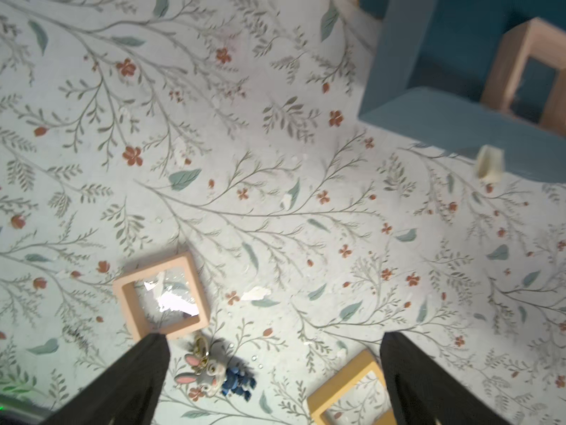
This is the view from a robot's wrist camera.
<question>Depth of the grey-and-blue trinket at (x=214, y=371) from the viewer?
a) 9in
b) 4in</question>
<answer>a</answer>
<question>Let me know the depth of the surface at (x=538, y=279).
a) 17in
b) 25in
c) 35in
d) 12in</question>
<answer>d</answer>
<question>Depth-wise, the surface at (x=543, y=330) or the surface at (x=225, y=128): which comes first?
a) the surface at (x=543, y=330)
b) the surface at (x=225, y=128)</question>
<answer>b</answer>
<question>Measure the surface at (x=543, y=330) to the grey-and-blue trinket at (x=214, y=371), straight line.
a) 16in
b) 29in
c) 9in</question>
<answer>a</answer>
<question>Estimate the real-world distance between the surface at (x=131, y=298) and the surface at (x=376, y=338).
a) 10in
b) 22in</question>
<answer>a</answer>
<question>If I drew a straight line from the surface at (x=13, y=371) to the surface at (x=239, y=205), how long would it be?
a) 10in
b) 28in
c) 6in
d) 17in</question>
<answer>a</answer>
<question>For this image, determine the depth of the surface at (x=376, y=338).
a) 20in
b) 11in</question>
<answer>b</answer>
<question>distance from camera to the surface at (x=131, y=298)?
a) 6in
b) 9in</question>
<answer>b</answer>
